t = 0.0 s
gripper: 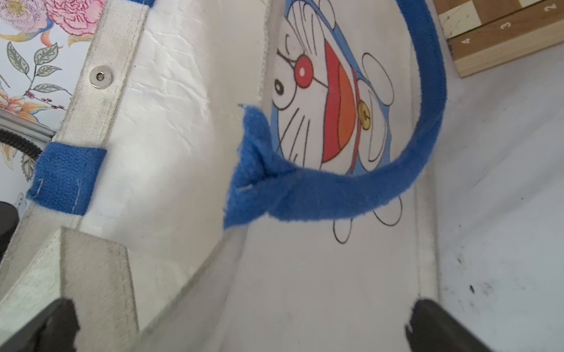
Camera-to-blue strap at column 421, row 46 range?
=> Approximately 20.8cm.
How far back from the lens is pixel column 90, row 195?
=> Its depth is about 20.7cm.
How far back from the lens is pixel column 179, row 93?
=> Close to 24.4cm.
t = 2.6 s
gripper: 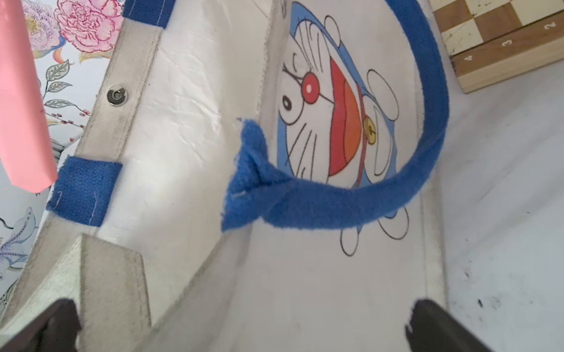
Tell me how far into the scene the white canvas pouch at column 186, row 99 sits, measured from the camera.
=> Somewhere near 25.7cm.
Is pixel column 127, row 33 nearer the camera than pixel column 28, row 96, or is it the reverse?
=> Looks like pixel column 28, row 96.
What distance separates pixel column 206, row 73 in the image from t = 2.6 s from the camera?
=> Roughly 26.3cm.
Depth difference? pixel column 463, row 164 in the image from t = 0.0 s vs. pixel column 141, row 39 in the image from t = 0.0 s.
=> Close to 4.9cm.
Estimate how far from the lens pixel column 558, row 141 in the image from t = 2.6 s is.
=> The camera is 26.4cm from pixel column 558, row 141 in the image from t = 2.6 s.
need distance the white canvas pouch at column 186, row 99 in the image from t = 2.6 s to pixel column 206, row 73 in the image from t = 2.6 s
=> About 2.5cm apart.
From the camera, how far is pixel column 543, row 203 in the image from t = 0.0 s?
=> Maybe 25.1cm.
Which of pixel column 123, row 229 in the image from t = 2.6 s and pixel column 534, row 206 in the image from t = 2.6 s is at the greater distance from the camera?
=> The farther one is pixel column 534, row 206 in the image from t = 2.6 s.
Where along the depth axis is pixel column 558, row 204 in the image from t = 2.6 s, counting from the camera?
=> About 25.5cm from the camera.
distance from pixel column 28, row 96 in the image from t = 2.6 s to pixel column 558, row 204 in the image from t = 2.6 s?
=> Estimated: 32.2cm.
